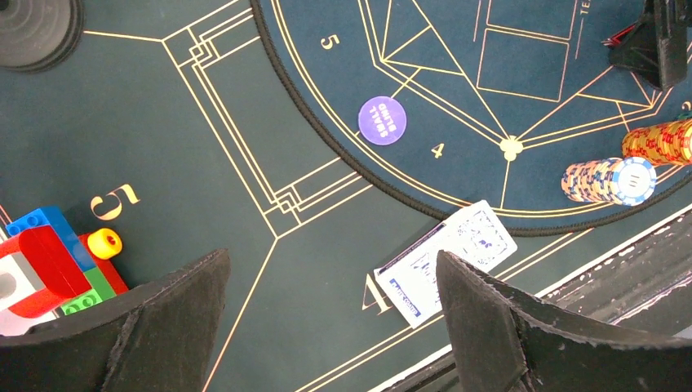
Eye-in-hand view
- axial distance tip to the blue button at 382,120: 20 cm
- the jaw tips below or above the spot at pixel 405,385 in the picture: Above
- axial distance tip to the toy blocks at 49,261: 6 cm
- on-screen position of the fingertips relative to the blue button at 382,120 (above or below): Below
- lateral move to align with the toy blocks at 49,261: Left 23 cm
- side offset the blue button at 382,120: Right 4 cm
